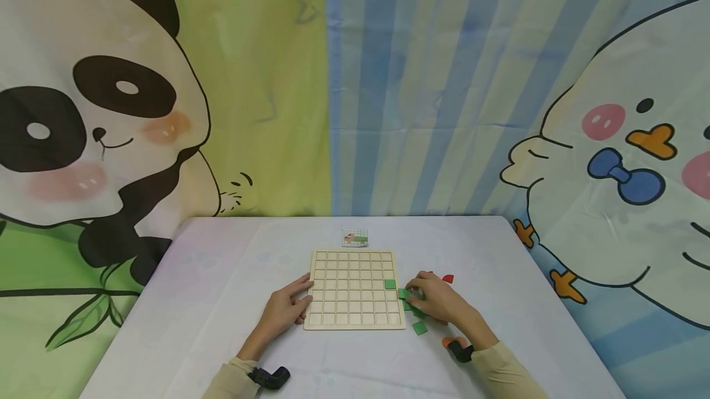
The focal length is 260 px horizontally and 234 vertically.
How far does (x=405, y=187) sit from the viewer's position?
0.750 meters

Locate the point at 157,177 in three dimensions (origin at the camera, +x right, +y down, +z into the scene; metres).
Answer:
(-0.460, -0.058, 0.598)

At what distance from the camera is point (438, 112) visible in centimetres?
59.3

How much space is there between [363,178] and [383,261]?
0.831 feet

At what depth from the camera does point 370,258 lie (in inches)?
27.70

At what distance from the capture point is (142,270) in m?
0.582

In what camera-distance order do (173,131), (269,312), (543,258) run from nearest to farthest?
(269,312) → (173,131) → (543,258)

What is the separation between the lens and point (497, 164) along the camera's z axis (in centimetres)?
72.3

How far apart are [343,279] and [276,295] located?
0.165 m

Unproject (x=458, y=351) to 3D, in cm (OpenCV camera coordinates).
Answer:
(19.4, 32.3, 49.8)

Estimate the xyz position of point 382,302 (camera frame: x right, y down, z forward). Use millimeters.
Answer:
(58, 265, 608)

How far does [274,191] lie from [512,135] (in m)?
0.649

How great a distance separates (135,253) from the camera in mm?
559

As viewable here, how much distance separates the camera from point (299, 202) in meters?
0.771

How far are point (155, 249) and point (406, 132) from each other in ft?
2.205

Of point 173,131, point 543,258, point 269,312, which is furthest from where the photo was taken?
point 543,258

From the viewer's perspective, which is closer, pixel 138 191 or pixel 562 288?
pixel 138 191

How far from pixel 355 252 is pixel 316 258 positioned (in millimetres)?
108

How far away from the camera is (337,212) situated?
802mm

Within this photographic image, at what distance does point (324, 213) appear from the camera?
31.72 inches

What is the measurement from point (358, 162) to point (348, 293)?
0.356 meters

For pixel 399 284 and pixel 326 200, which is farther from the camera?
pixel 326 200

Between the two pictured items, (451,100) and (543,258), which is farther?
(543,258)
